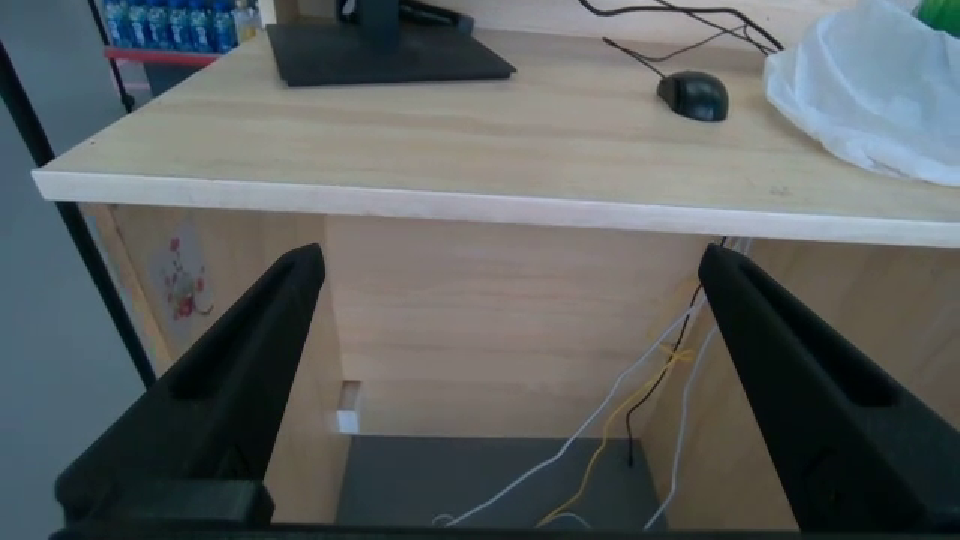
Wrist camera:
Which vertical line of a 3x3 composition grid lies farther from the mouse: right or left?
Left.
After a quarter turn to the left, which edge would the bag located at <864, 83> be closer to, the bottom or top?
Top.
